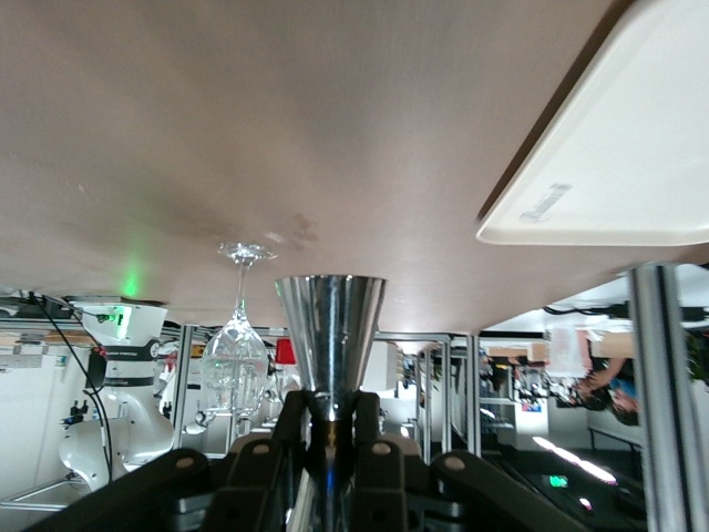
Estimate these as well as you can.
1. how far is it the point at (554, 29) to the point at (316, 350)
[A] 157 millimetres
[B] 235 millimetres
A
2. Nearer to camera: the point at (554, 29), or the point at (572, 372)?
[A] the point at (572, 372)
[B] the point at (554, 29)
B
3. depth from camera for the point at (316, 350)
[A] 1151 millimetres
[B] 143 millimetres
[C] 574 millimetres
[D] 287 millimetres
B
